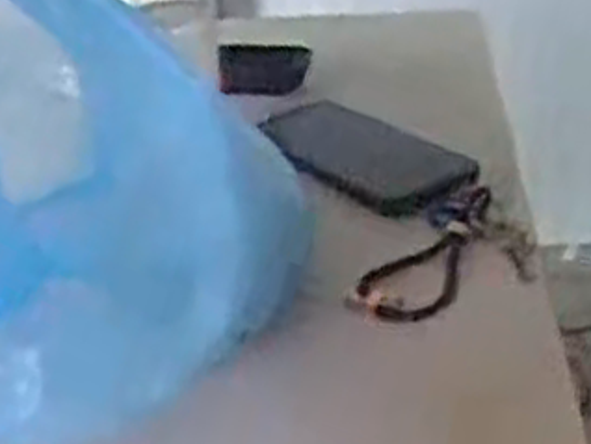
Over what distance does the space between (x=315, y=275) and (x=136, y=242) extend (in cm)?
13.5

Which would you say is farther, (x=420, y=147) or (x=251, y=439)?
(x=420, y=147)

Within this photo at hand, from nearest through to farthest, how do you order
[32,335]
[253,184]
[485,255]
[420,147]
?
[32,335]
[253,184]
[485,255]
[420,147]

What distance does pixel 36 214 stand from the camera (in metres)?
0.613

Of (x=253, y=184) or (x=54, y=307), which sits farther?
(x=253, y=184)

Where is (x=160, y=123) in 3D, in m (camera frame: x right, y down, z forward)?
(-0.066, -0.048, 0.637)

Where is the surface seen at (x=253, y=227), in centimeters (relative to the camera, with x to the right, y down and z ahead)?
(-2.2, 0.3, 68.7)

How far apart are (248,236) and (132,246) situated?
82mm

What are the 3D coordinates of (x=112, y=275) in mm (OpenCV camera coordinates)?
(-87, 26, 620)

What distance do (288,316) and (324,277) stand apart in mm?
46

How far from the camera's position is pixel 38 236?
61.3cm

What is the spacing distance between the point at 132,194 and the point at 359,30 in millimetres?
784

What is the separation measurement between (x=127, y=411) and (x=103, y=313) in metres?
0.049

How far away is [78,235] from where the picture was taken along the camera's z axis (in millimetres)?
617

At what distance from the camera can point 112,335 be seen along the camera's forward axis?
2.010ft

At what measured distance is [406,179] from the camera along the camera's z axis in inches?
34.66

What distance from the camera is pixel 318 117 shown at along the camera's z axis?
0.888m

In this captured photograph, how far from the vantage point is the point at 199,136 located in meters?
0.652

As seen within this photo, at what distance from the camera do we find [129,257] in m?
0.624

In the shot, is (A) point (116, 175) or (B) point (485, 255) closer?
(A) point (116, 175)

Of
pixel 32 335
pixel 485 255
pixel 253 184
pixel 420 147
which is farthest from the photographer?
pixel 420 147

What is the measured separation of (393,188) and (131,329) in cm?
30.3

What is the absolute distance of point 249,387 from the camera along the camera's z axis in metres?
0.646
